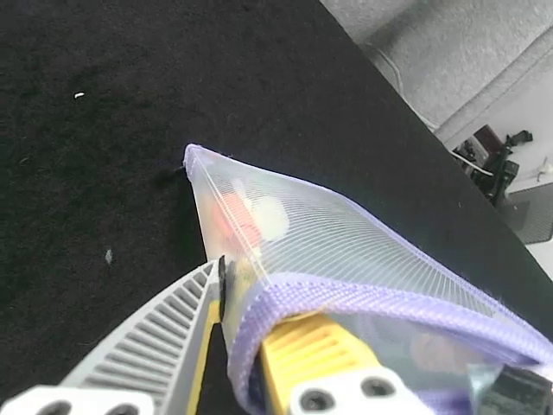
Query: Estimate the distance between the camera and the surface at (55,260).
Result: 0.240 meters
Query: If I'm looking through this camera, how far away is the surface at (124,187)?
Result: 0.271 meters
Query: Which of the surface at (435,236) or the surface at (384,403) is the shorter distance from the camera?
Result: the surface at (384,403)
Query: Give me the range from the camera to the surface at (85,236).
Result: 0.251 meters
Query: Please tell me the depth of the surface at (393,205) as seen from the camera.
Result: 0.381 meters
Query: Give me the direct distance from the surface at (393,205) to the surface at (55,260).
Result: 0.290 meters
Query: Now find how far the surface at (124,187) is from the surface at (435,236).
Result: 0.298 meters
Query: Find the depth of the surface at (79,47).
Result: 0.284 meters
